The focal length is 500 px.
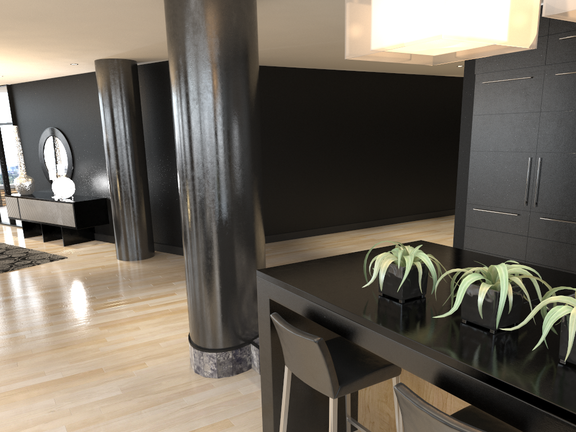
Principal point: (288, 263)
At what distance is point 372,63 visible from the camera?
7.59 meters

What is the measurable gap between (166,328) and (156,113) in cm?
380

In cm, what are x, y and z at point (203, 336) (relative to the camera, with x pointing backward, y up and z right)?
(-361, -53, -61)

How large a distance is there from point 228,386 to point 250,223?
3.86ft

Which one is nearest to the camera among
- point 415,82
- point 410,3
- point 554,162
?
point 410,3

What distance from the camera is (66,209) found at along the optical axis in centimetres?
794

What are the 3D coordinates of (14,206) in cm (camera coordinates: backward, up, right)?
(-893, 102, -491)

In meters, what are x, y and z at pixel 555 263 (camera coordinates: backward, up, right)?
(-4.40, 0.00, 2.37)

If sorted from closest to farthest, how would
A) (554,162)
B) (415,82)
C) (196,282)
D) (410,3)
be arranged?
1. (410,3)
2. (196,282)
3. (554,162)
4. (415,82)

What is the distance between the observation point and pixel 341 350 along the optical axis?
235cm

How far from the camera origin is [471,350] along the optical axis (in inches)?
61.0

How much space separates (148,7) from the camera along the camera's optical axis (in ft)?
13.0

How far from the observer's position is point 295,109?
7933mm

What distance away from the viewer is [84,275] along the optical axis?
21.3ft

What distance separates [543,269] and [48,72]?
7.91 m

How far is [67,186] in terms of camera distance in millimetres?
8089

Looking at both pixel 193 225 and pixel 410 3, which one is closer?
pixel 410 3

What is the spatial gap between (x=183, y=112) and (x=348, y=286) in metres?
1.77

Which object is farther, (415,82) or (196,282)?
(415,82)

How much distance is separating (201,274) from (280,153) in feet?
15.9

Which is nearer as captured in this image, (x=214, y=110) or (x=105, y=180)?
(x=214, y=110)

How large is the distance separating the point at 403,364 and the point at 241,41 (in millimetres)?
2495

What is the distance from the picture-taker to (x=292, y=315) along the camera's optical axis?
2.55 m
